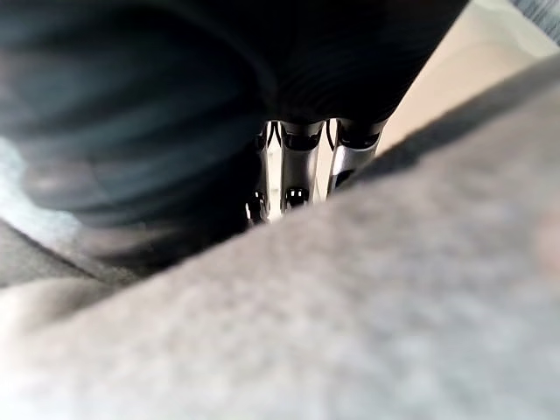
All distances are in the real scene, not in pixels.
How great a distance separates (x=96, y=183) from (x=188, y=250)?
3.1 centimetres

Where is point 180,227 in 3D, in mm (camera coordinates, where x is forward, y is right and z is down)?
(65, -23, 2)

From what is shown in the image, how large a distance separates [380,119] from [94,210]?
0.099 meters

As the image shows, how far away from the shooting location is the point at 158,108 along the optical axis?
0.044m

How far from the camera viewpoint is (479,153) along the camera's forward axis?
0.209 feet

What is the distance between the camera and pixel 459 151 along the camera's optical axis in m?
0.066

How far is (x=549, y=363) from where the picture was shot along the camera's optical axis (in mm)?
39

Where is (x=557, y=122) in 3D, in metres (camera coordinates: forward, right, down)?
(0.062, 0.068, -0.024)

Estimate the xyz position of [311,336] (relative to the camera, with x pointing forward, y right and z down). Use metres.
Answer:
(0.050, 0.007, 0.022)

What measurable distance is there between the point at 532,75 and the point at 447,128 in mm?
58

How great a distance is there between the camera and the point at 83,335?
4.3 centimetres

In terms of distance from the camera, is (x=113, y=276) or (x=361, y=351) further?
(x=113, y=276)

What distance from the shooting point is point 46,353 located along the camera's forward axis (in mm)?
42

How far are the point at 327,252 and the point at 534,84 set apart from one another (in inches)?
3.63

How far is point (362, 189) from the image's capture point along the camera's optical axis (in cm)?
6.6

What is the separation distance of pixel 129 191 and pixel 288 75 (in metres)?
0.043

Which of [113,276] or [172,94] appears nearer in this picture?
[172,94]

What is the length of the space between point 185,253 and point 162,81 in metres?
0.043

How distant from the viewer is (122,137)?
47 millimetres

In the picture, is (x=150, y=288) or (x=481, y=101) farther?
(x=481, y=101)

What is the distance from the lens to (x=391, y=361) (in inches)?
1.78
